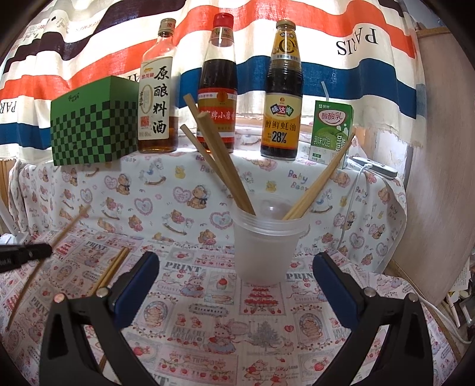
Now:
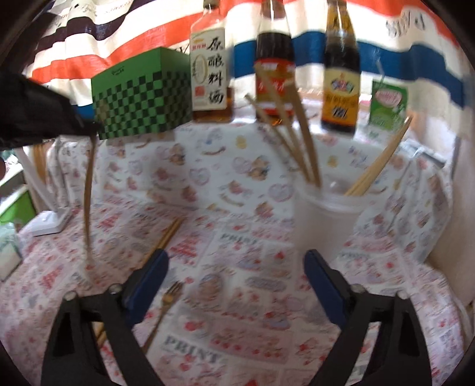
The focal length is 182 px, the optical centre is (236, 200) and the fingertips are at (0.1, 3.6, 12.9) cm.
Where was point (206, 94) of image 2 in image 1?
[150, 124]
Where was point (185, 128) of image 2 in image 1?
[129, 158]
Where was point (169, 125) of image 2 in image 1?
[115, 154]
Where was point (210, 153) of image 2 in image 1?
[152, 183]
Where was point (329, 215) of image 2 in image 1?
[265, 240]
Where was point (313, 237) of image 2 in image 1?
[252, 263]
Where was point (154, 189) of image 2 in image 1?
[103, 218]
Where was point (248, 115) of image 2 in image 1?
[190, 143]
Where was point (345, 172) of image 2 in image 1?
[284, 196]
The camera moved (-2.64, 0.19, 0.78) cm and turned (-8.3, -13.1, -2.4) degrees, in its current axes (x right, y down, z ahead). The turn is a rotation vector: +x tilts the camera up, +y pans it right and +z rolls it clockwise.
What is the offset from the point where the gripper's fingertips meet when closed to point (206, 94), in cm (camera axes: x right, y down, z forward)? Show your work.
In image 1: (150, 124)
Lens distortion: too large to triangulate
Depth by eye ≈ 24.2 cm
Right of the camera ≈ -4.6 cm
Down from the camera ≈ -16.2 cm
From the fingertips = (right, down, depth) - fingertips = (-4.6, -16.2, 24.2) - (0.1, 3.6, 12.9) = (-4.7, -19.8, 11.3) cm
Between the fingers? no
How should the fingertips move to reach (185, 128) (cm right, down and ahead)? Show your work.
In image 1: (129, 158)
Lens distortion: too large to triangulate
Depth by eye ≈ 25.0 cm
Right of the camera ≈ -7.7 cm
Down from the camera ≈ -10.8 cm
From the fingertips = (right, down, depth) - fingertips = (-7.7, -10.8, 25.0) - (0.1, 3.6, 12.9) = (-7.8, -14.4, 12.1) cm
Between the fingers? no
